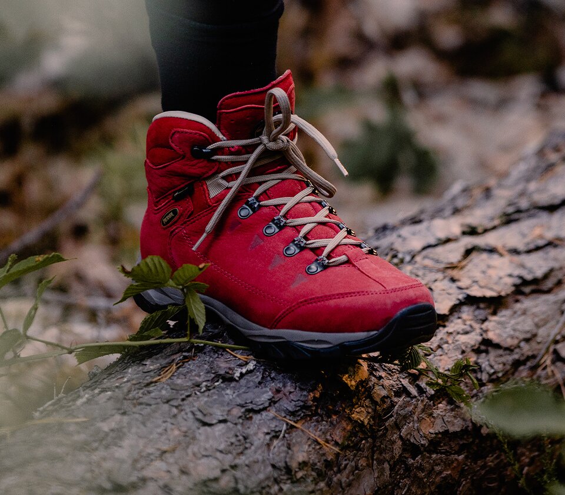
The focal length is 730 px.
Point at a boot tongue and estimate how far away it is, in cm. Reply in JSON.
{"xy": [249, 109], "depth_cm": 63.5}
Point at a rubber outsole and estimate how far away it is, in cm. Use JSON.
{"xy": [381, 339], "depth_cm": 58.3}
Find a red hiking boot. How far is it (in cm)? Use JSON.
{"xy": [270, 234], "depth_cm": 64.2}
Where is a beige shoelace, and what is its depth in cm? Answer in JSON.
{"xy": [295, 172], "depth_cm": 68.8}
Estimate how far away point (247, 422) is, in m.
0.576
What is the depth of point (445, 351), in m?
0.706
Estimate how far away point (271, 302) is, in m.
0.623
